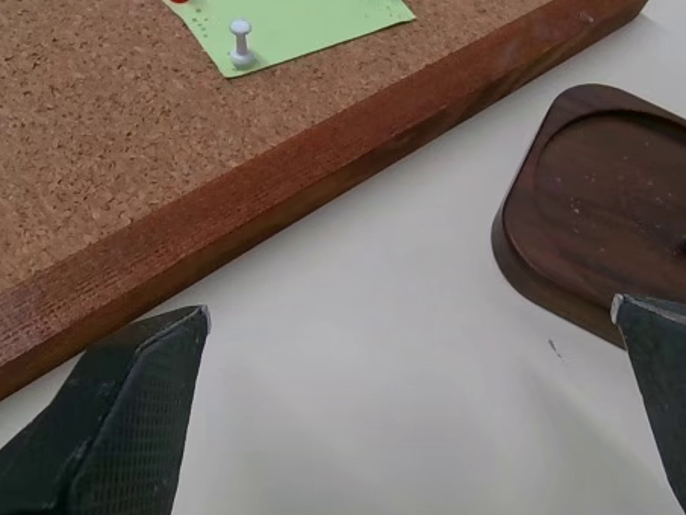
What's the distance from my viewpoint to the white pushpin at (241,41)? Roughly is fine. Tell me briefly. 7 inches from the camera.
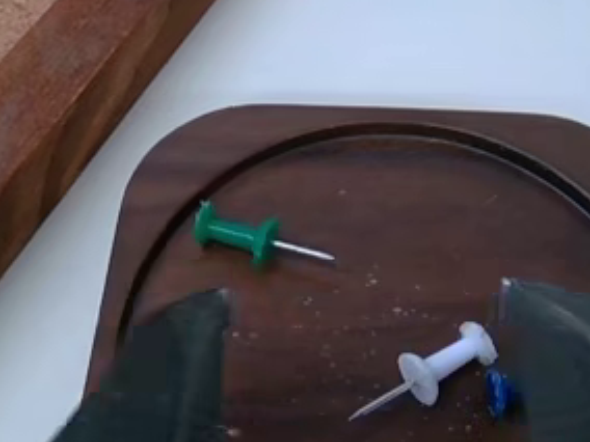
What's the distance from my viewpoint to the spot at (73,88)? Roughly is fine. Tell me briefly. 6 inches from the camera.
